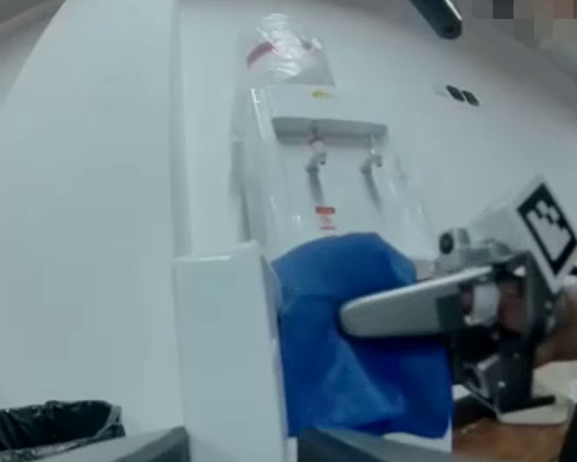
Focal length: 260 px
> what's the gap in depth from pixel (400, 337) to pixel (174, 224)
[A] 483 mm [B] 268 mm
B
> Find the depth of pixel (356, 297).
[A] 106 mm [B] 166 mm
B
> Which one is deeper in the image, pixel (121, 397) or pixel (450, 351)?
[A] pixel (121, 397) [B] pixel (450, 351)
A
